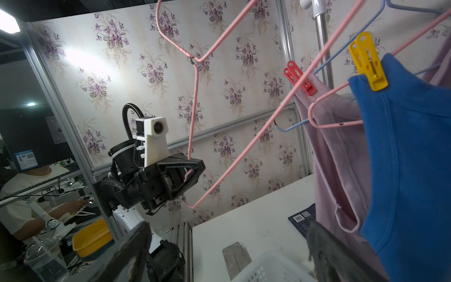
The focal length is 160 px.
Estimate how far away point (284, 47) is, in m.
0.80
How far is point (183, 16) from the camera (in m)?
0.69
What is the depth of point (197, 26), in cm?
71.2
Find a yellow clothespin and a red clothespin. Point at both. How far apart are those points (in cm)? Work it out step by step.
Yellow clothespin: pixel (368, 66), depth ≈ 16.0 cm
Red clothespin: pixel (293, 72), depth ≈ 23.0 cm
Offset across the image ≈ 5.1 cm
Depth offset = 23.0 - 16.0 = 7.0 cm
Distance = sqrt(offset across the image^2 + depth offset^2) = sqrt(5.1^2 + 7.0^2) = 8.7 cm
